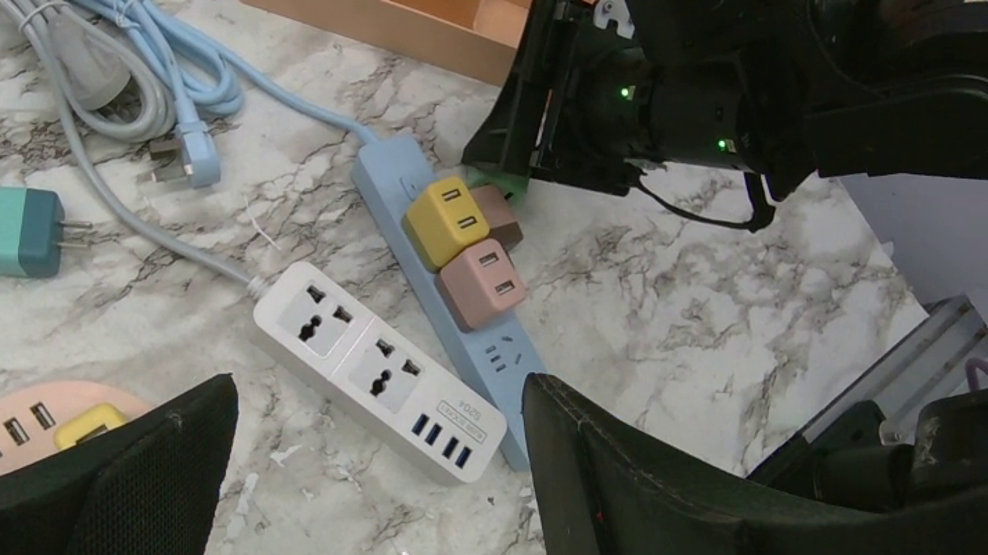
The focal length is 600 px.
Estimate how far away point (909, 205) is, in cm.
60.5
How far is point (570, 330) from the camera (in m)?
0.430
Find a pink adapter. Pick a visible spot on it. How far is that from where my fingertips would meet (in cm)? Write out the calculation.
Where the fingertips would meet: pixel (379, 386), depth ~ 14.9 cm
Pink adapter: pixel (482, 281), depth ~ 32.7 cm
Ahead = object depth - fingertip depth = 32.7 - 14.9 = 17.8 cm
Right of the fingertips ~ 4.8 cm
Down from the fingertips ~ -3.5 cm
Straight-line distance = sqrt(ahead**2 + right**2 + down**2) = sqrt(17.8**2 + 4.8**2 + (-3.5)**2) = 18.8 cm
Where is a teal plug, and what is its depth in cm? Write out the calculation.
Position in the image: (3, 230)
Edge pixels: (0, 276), (7, 188)
Size in pixels = sqrt((7 - 0)**2 + (276 - 188)**2) = 88 px
True size ~ 4.5 cm
Depth = focal length * true size / size in pixels = 600 * 4.5 / 88 = 30.7 cm
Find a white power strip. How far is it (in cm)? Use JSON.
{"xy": [377, 367], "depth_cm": 33.7}
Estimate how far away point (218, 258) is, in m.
0.345
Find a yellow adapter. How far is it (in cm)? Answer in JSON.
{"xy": [445, 222], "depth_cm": 33.2}
